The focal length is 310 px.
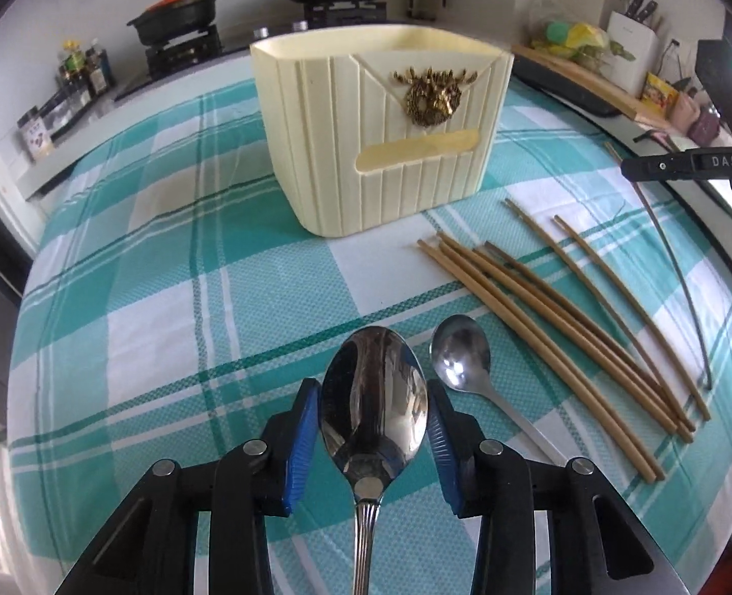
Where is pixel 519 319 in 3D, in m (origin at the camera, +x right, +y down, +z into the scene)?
(0.092, 0.013, 0.173)

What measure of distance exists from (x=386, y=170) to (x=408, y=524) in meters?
0.19

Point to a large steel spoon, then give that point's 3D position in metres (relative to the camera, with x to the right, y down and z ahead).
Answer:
[373,378], at (0.002, 0.026, 0.101)

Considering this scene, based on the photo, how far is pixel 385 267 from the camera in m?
0.20

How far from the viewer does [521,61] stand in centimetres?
43.3

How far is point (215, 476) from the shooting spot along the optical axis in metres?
0.06

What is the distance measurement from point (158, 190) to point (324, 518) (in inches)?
12.72

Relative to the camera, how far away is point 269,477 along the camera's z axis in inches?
2.61

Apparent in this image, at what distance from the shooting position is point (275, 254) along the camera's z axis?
0.674 ft

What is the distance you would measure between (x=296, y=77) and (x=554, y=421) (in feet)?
0.72

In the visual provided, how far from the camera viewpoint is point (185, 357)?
0.16m

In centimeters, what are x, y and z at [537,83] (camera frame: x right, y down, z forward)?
(32.4, -41.4, 43.1)

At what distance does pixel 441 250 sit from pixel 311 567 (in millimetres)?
201

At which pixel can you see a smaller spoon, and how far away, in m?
(459, 352), 0.146 m

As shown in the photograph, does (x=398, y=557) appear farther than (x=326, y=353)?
No

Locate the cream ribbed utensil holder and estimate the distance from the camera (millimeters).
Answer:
[377,139], 160 millimeters

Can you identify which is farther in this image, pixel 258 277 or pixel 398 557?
pixel 258 277

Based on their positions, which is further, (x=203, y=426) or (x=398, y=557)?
(x=203, y=426)

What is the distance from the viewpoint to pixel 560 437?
134 mm

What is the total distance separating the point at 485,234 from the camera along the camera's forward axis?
0.22 m
